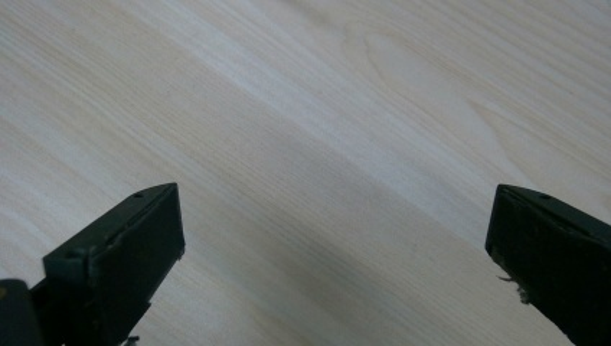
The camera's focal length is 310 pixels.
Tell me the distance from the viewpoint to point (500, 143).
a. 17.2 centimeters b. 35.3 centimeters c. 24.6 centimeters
a. 17.2 centimeters
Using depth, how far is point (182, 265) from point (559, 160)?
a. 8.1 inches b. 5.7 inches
a. 8.1 inches
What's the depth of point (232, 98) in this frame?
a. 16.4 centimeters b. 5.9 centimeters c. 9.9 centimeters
a. 16.4 centimeters
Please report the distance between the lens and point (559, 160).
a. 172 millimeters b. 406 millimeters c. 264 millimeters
a. 172 millimeters
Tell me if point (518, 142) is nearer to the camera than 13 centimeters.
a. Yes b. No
b. No
